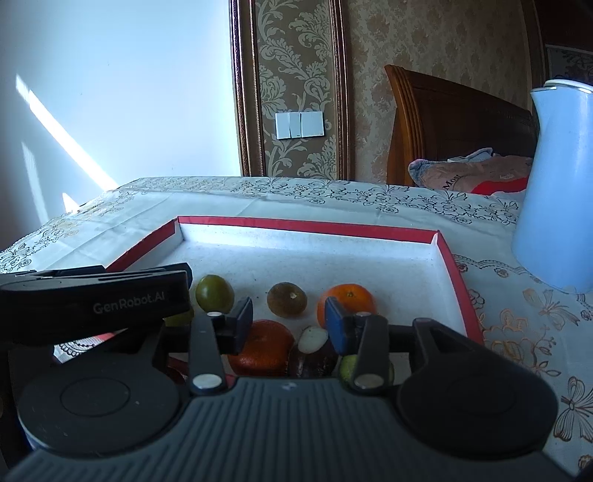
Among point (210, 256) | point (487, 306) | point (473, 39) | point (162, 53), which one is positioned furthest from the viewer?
point (473, 39)

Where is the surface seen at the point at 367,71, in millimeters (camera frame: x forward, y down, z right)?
(933, -657, 314)

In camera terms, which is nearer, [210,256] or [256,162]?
[210,256]

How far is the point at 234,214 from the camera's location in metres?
0.42

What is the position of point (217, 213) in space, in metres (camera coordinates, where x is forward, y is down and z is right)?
(0.429, -0.035, -0.113)

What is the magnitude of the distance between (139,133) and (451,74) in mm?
1482

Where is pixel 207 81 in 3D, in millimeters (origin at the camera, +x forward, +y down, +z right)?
(755, -492, -258)

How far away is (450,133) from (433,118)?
139 mm

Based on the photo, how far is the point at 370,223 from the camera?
366mm

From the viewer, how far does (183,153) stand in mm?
838

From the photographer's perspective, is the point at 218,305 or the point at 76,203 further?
the point at 76,203

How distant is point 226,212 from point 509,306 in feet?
1.32

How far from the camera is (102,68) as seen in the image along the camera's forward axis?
62.6cm

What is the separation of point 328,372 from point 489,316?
0.16 metres

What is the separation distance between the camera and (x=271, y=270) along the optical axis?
275mm

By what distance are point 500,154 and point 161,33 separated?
1820mm

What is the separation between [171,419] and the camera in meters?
0.04

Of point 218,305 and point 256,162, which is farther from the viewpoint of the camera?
point 256,162

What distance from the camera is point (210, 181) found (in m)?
0.61

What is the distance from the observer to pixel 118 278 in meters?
0.08

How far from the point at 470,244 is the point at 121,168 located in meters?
0.96

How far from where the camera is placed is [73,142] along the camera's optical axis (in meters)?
0.68

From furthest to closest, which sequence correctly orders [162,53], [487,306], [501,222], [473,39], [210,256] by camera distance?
[473,39], [162,53], [501,222], [210,256], [487,306]
